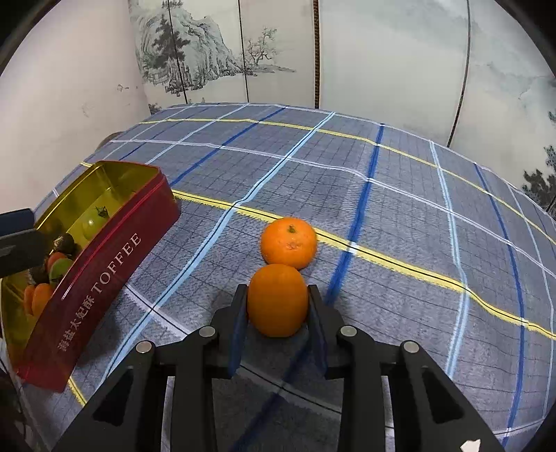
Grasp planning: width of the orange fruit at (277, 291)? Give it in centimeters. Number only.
3.0
